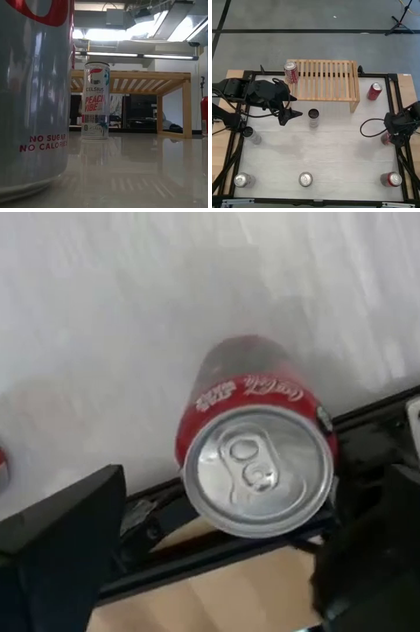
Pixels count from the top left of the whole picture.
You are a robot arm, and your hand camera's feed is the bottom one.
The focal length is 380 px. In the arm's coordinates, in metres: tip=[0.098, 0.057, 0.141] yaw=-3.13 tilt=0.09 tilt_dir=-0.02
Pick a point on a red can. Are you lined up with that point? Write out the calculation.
Red can: at (257, 455)
Going straight down, the gripper lands at: (259, 445)
Error right in the picture ≈ -0.001 m
Error up in the picture ≈ -0.004 m
Picture right, in the arm's axes = (cos(yaw), sin(yaw)) = (cos(-3.13), sin(-3.13)) = (-1.000, -0.012)
Picture up, in the arm's axes = (-sin(yaw), cos(yaw)) = (0.012, -1.000)
Move = error right × picture right + error up × picture up = -0.001 × (-1.000, -0.012) + (-0.004) × (0.012, -1.000) = (0.001, 0.004) m
Target = tip + move = (0.098, 0.057) + (0.001, 0.004) = (0.099, 0.061) m
Distance to move = √(0.001² + 0.004²) = 0.004 m
Lined up (within 0.02 m)? 0.004 < 0.02, so yes
